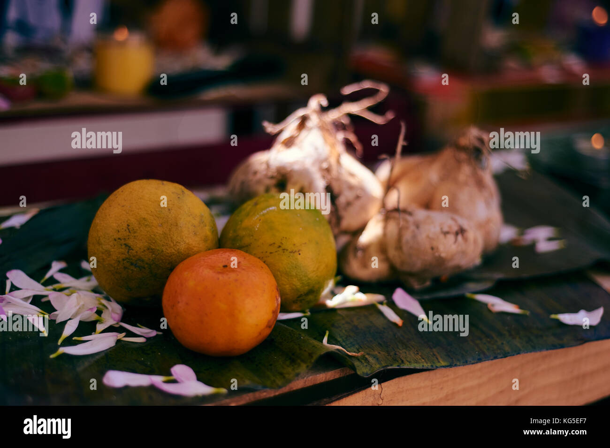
the pink-tinged petal @ (x=186, y=388) tip-to-tip length ... 1.5 inches.
camera depth of the yellow-green citrus fruit @ (x=147, y=238) ... 18.5 inches.
the yellow-green citrus fruit @ (x=147, y=238)_width ... 3.0 inches.
the pink-tinged petal @ (x=186, y=388)–the yellow-green citrus fruit @ (x=147, y=238) distance ... 3.6 inches.
